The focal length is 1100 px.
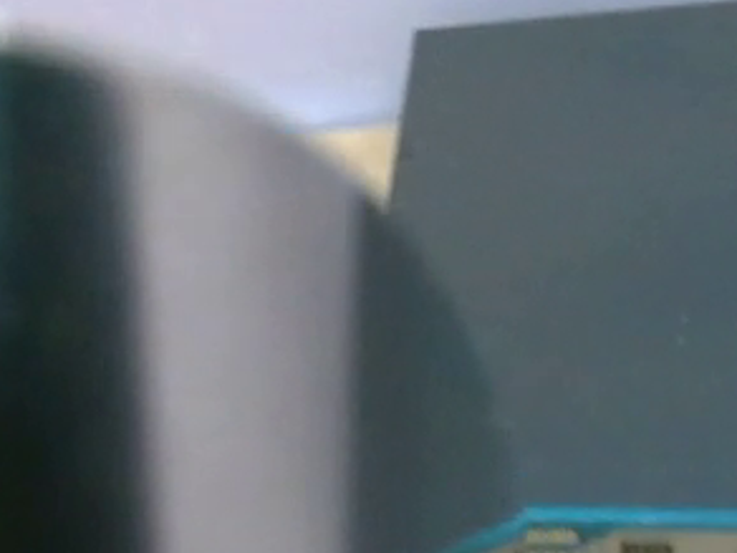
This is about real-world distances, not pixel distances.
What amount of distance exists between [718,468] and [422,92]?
0.24m

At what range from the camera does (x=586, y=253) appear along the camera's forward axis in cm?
42.5

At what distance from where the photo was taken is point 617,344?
390 millimetres

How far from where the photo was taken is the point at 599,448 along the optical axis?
1.176 ft

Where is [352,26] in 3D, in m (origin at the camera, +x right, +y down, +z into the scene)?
(-0.010, -0.126, 0.583)

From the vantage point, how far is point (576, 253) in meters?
0.43

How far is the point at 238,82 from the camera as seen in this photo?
605 millimetres

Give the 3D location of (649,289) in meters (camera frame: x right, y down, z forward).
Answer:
(0.100, 0.006, 0.407)

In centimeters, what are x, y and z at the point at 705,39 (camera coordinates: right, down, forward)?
(14.6, -10.2, 51.2)

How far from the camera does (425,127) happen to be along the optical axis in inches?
19.66

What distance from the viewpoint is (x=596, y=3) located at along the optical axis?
0.57 m

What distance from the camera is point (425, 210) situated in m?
0.46

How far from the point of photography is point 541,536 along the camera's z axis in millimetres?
348
